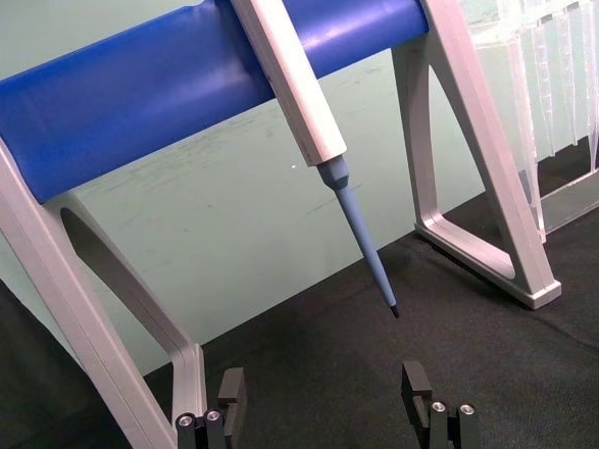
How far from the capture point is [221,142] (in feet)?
2.09

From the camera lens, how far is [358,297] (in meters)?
0.38

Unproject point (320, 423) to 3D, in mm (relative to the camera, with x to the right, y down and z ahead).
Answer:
(15, 136, 273)

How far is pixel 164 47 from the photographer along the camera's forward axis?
0.23m

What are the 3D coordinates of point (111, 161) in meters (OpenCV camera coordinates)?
(-0.112, -0.037, 0.240)

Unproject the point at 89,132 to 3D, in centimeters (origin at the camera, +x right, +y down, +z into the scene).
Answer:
(-12.2, -5.4, 23.4)

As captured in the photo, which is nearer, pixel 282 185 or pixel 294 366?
pixel 294 366

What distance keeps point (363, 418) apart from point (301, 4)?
26.7 centimetres

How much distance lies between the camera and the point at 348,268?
0.43m

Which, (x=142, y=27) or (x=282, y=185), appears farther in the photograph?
(x=282, y=185)

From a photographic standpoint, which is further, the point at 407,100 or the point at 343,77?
the point at 343,77

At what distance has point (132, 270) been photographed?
1.074ft

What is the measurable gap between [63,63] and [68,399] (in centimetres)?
55.6

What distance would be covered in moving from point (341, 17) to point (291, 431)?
275mm

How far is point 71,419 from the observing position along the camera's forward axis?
37.8cm

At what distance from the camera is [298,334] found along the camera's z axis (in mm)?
367

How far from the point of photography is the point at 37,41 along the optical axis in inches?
21.19

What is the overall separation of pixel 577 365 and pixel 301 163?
51.3 centimetres

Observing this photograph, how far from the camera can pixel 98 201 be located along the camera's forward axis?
0.61 metres

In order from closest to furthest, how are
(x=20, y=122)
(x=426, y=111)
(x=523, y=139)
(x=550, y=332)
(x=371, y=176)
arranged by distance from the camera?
(x=20, y=122)
(x=550, y=332)
(x=523, y=139)
(x=426, y=111)
(x=371, y=176)

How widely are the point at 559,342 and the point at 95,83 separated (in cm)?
32.9

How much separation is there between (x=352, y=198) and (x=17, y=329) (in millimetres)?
561

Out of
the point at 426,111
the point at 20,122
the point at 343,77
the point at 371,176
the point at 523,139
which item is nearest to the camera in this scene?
the point at 20,122
